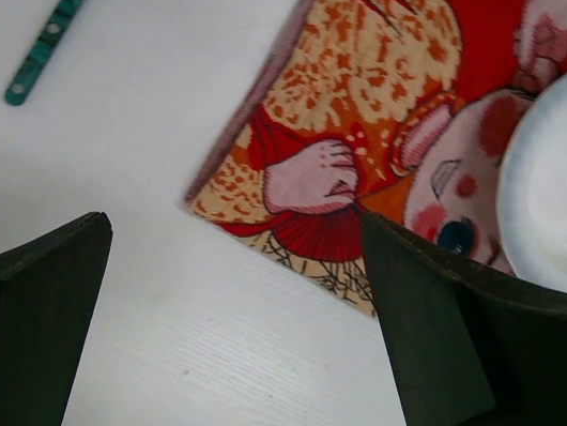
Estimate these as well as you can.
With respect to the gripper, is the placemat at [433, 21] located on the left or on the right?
Right.
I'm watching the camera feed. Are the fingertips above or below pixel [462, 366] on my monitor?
Above.
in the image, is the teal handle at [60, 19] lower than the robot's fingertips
No.
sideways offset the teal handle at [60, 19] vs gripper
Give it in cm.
Left by 11.7 centimeters.
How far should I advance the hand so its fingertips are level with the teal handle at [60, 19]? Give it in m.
Approx. 0.169 meters.
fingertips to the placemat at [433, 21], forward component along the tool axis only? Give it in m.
Approx. 0.209 meters.
